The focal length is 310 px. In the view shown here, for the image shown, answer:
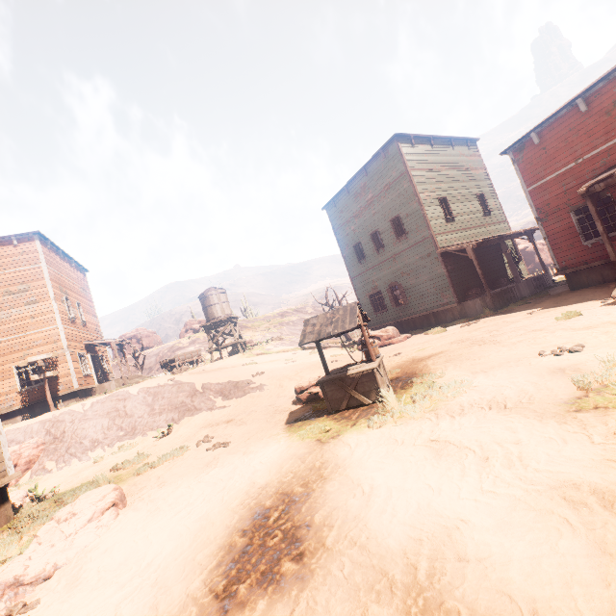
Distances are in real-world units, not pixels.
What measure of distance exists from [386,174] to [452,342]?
39.8 feet

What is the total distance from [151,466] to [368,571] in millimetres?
7471

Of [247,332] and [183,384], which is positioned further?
[247,332]

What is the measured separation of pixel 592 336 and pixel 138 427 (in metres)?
15.2

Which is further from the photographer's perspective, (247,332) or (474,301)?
(247,332)

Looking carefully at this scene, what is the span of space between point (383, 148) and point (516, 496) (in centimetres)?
1952

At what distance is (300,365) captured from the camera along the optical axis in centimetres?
1670

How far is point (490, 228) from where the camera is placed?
20.0 meters

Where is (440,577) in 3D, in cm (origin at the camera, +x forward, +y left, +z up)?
(223, -96, -195)

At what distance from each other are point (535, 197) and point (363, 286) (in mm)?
11519

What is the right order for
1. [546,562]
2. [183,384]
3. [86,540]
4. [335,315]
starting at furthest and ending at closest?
[183,384], [335,315], [86,540], [546,562]

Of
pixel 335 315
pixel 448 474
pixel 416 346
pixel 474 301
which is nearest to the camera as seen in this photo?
pixel 448 474

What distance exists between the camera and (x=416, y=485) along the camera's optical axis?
3.42m

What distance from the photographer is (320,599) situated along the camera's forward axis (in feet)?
7.84

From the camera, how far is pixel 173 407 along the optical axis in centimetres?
1372

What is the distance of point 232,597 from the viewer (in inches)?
107

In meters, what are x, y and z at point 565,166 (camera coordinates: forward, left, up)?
(12.55, -10.49, 5.79)

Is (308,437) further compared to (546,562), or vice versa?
(308,437)

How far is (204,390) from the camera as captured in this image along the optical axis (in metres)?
14.5

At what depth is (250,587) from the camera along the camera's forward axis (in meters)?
2.77

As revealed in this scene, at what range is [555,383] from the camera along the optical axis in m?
4.59

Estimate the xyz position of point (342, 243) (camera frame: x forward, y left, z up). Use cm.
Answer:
(2388, -265, 504)

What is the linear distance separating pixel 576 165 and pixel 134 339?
2319 inches
